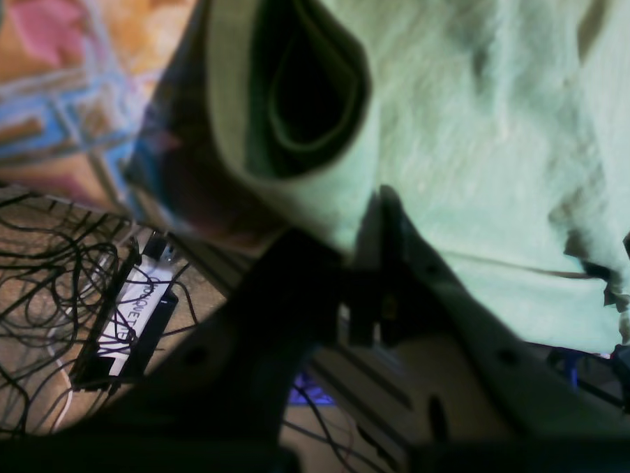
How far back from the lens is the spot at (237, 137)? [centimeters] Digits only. 8.5
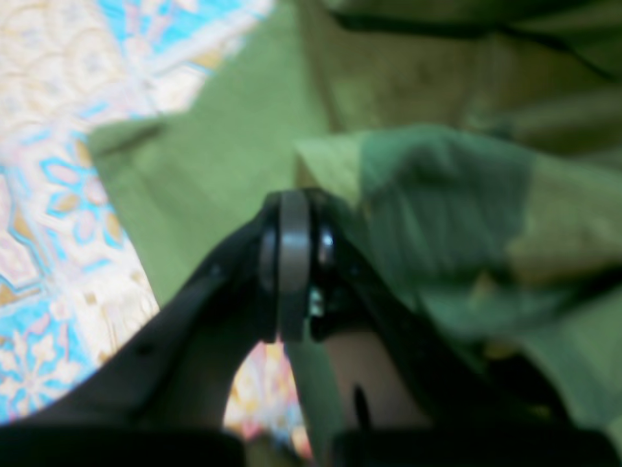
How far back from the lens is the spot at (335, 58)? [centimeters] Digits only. 16.0
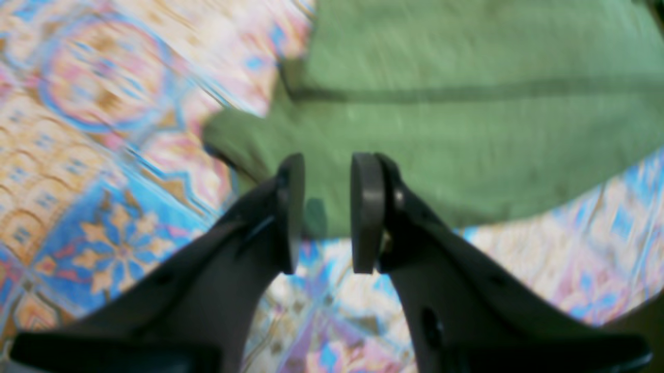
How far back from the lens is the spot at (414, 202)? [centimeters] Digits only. 9.0
